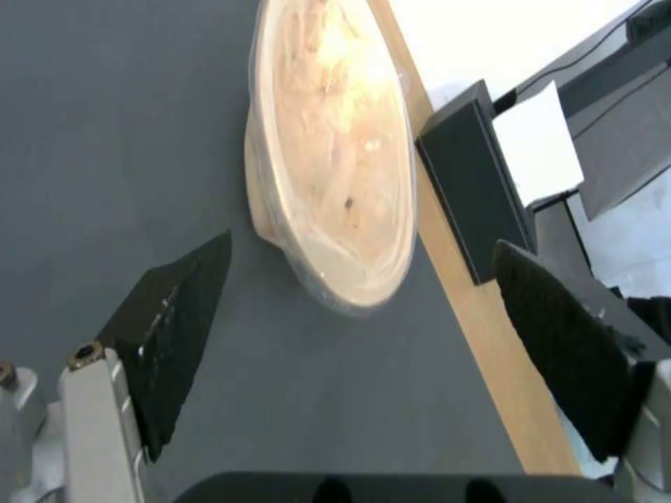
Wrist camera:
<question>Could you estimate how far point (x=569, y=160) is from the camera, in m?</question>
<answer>0.491</answer>
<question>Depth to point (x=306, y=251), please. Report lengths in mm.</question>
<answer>161</answer>
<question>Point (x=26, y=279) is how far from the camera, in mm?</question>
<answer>131</answer>
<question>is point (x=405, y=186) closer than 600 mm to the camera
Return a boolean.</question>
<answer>True</answer>
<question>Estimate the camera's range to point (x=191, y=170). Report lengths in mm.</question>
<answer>198</answer>
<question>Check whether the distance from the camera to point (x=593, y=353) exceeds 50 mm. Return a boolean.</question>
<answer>True</answer>
